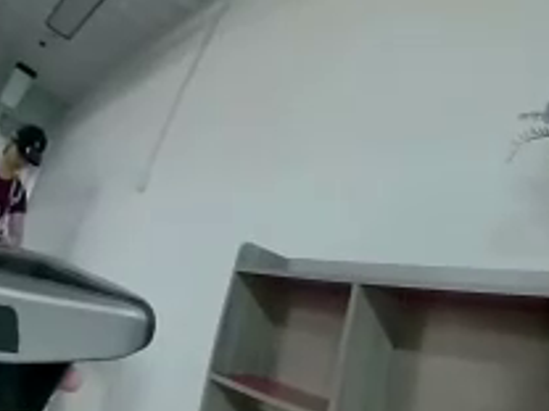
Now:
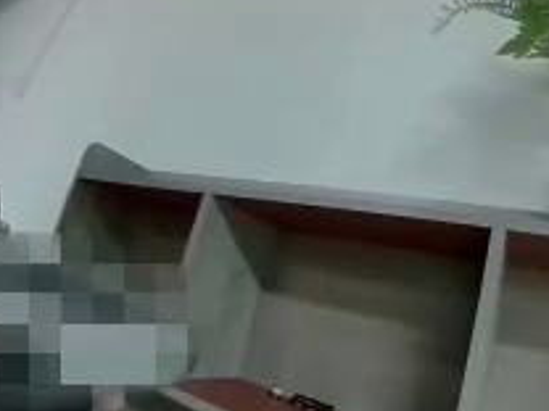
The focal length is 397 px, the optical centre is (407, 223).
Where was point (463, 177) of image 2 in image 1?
[536, 249]
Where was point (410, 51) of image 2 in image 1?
[483, 148]
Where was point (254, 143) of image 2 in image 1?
[373, 232]
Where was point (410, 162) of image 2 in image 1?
[496, 240]
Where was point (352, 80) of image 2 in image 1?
[442, 177]
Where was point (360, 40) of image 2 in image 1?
[442, 142]
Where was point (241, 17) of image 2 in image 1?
[339, 123]
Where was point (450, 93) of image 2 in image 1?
[519, 182]
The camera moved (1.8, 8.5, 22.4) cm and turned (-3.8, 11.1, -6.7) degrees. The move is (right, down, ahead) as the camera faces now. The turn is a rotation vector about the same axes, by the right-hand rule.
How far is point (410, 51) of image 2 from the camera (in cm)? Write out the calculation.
In image 1: (483, 148)
Lens distortion: too large to triangulate
Estimated depth: about 66.6 cm
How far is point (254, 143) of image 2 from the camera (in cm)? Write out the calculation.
In image 1: (373, 232)
Lens distortion: too large to triangulate
Estimated depth: about 68.5 cm
